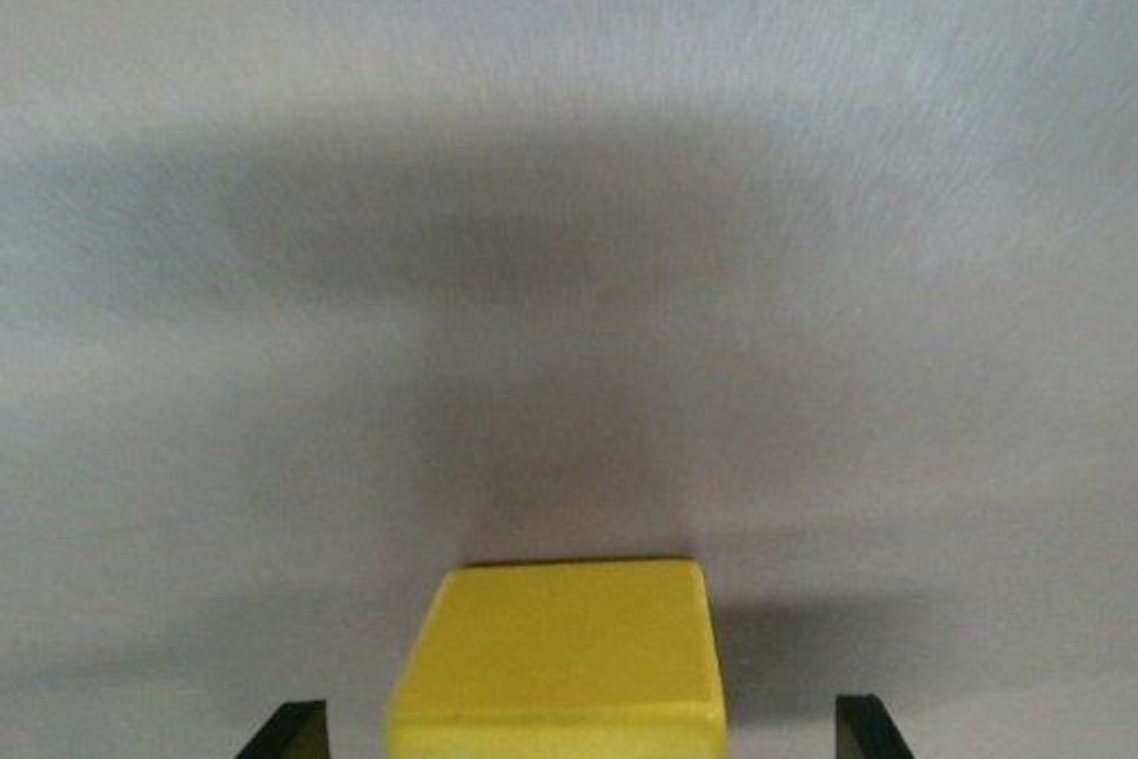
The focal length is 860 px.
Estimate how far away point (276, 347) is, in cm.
15.6
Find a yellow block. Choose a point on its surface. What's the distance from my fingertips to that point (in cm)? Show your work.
Where the fingertips would meet: pixel (583, 713), depth ≈ 16.4 cm
Yellow block: pixel (557, 731), depth ≈ 12.0 cm
Ahead = object depth − fingertip depth = 12.0 − 16.4 = -4.4 cm
Right of the fingertips ≈ -0.1 cm
Down from the fingertips ≈ -1.4 cm
Distance = √(ahead² + right² + down²) = √((-4.4)² + (-0.1)² + (-1.4)²) = 4.6 cm
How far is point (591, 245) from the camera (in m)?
0.15
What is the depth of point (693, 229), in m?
0.15
